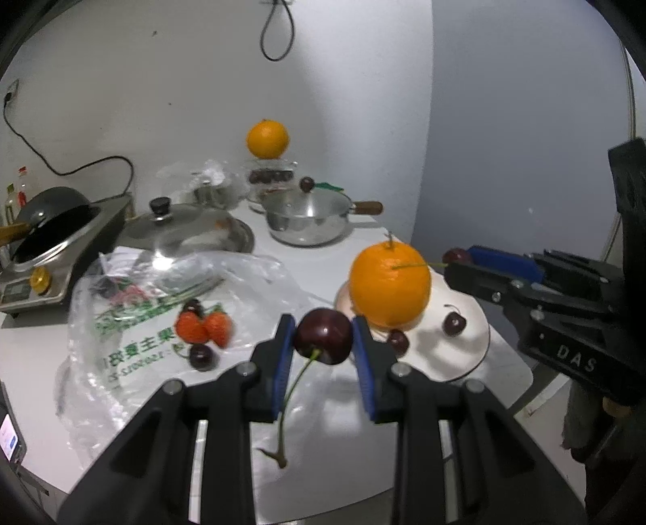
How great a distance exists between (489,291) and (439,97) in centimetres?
54.4

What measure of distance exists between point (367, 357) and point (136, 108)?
74.6 cm

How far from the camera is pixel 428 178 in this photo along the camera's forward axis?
54.4 cm

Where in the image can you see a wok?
(51, 213)

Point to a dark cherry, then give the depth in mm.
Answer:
(323, 336), 104 mm

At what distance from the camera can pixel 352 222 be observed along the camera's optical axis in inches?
20.74

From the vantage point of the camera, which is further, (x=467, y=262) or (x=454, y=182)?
(x=454, y=182)

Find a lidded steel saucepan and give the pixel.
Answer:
(308, 216)

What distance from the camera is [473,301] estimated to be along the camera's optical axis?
26.5 cm

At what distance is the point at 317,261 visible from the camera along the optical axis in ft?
1.298

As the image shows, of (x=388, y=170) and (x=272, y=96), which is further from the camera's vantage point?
(x=388, y=170)

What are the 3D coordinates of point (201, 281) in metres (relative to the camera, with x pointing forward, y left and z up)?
(0.277, 0.147, -0.025)

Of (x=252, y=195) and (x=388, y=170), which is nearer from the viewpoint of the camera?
(x=252, y=195)

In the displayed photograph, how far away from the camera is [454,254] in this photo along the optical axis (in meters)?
0.140

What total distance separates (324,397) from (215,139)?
632mm

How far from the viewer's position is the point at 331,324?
0.107 meters

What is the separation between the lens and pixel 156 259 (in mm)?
271

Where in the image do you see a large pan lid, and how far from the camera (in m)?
(185, 230), 0.355 m

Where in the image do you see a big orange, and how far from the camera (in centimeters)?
[389, 282], 22.4 centimeters

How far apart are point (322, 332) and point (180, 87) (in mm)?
686

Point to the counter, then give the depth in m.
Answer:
(282, 250), 0.422 m

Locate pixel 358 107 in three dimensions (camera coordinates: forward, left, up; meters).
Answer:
(0.619, -0.110, 0.450)

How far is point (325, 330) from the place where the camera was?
0.345 ft
